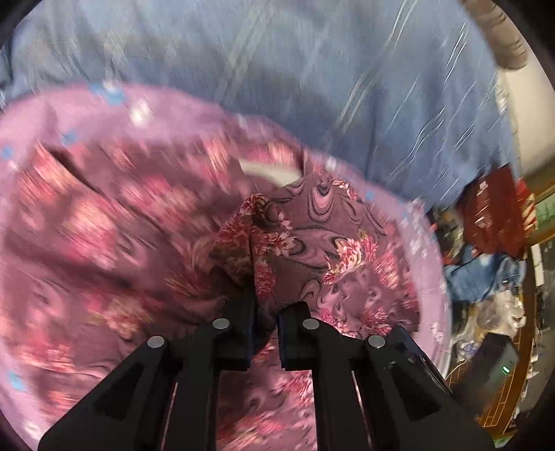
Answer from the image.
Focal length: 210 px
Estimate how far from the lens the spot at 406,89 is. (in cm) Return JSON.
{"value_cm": 17.0}

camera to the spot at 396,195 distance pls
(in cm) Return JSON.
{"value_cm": 31.2}

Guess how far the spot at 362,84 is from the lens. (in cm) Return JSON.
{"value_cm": 17.3}

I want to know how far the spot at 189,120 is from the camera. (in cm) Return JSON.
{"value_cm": 17.6}

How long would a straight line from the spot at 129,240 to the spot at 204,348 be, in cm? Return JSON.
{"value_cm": 11.0}

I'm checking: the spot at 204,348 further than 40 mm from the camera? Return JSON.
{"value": true}

